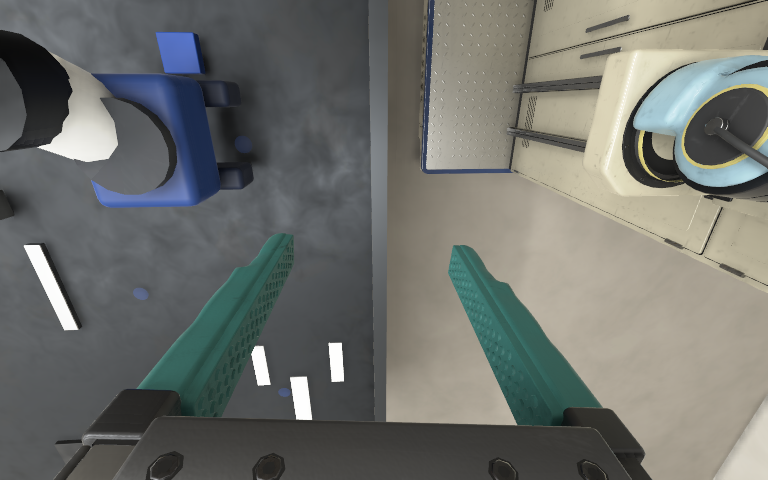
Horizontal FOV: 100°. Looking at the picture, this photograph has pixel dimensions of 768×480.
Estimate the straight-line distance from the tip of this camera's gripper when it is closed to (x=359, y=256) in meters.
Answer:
0.512

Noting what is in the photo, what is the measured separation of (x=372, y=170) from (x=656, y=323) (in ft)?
6.813

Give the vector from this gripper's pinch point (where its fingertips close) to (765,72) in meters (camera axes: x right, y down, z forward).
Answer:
(0.328, -0.149, 0.105)

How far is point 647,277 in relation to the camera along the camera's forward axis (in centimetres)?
169.6

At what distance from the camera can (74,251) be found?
2.078 ft

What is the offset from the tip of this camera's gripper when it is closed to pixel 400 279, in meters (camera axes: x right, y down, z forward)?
(0.088, 0.189, 1.438)

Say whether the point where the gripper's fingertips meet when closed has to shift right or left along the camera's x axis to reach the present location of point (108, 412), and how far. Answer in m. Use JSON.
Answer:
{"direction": "left", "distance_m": 0.049}

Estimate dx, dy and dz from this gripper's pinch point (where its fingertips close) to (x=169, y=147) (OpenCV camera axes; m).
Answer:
(-0.246, -0.116, 0.211)

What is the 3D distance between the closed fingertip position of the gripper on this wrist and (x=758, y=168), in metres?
0.343

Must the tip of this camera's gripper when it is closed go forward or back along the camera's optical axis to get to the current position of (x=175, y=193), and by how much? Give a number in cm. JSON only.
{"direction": "forward", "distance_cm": 24.6}

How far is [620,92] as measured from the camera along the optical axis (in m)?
0.380

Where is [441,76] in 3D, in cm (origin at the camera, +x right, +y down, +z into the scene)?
(19.8, -56.3, 111.2)

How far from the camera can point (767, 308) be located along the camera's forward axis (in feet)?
6.012

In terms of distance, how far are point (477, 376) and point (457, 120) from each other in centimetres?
146.2

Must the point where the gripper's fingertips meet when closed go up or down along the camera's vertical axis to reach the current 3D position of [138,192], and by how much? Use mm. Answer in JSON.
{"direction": "up", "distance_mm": 65}

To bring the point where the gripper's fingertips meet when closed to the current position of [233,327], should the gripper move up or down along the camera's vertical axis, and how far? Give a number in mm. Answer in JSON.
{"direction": "down", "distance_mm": 18}

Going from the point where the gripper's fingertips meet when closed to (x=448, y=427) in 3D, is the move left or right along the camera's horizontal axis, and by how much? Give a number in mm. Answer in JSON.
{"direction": "right", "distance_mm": 17}

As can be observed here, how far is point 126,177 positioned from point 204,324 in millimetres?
400

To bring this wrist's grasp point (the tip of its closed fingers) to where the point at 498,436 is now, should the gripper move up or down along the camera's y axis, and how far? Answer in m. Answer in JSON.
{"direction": "down", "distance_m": 0.028}

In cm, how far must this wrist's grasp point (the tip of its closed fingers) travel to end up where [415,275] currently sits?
145.4
